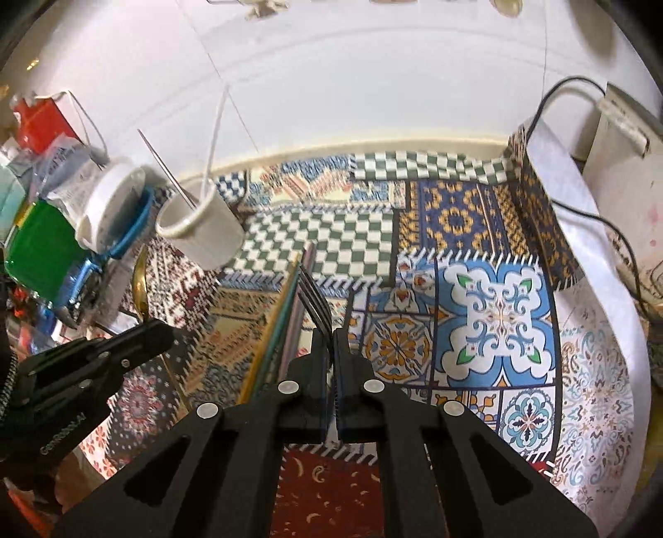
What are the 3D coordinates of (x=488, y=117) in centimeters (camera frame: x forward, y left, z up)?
(24.6, -22.2, 21.2)

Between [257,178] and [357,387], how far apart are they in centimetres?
37.9

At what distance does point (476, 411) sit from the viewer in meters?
0.165

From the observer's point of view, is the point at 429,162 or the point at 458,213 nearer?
the point at 458,213

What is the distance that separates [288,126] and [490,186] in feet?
0.979

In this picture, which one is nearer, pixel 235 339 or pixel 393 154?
pixel 235 339

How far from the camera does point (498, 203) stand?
26.3 centimetres

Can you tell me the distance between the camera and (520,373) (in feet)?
0.544

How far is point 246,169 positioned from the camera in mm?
388

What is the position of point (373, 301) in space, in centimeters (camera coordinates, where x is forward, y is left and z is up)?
(24.3, -4.8, -2.7)

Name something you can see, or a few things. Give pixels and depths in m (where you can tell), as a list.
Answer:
- white jar (108, 207)
- green box (37, 253)
- patchwork cloth (497, 315): 0.199 m
- dark metal fork (316, 298)

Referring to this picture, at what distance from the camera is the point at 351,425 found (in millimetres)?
65

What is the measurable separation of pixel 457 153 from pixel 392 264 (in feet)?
0.670

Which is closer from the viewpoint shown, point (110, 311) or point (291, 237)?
point (291, 237)

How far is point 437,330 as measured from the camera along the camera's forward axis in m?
0.212

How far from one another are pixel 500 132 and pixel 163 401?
22.48 inches

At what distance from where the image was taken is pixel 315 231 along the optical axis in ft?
1.012

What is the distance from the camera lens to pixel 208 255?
294 millimetres
